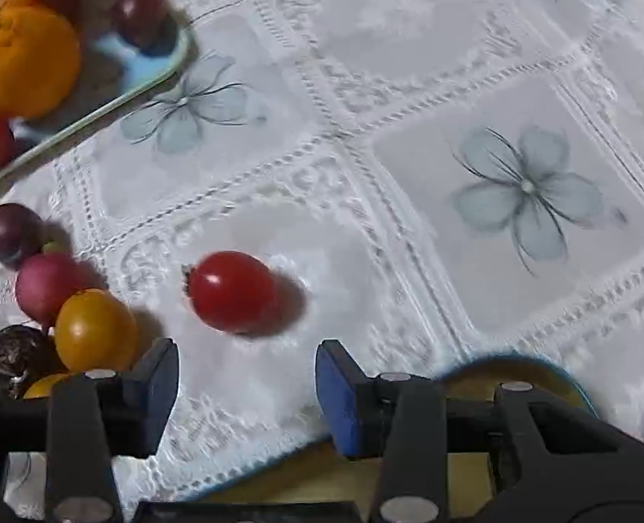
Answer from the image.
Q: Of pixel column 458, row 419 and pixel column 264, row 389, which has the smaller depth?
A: pixel column 458, row 419
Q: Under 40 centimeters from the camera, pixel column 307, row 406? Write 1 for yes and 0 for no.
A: 1
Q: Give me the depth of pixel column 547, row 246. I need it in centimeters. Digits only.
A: 23.9
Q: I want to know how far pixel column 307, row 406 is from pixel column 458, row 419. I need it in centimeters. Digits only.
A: 13.2
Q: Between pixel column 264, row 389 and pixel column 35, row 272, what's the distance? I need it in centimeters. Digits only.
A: 11.5
